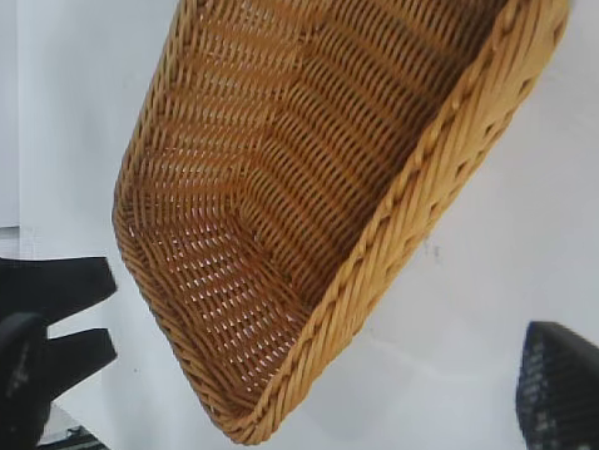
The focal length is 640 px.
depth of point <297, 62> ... 40.2 cm
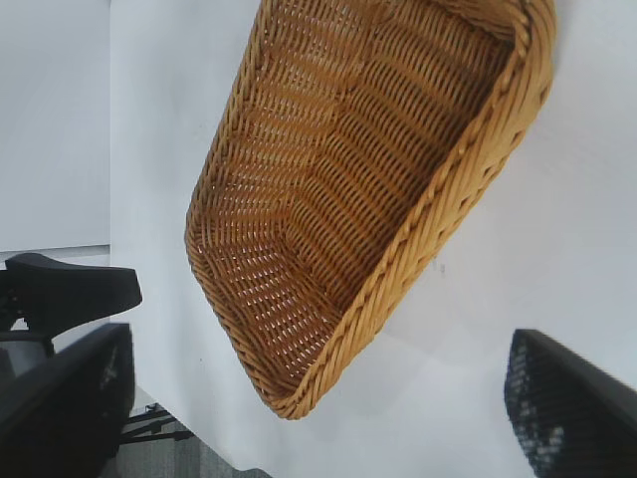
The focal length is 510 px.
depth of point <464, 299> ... 33.1 cm
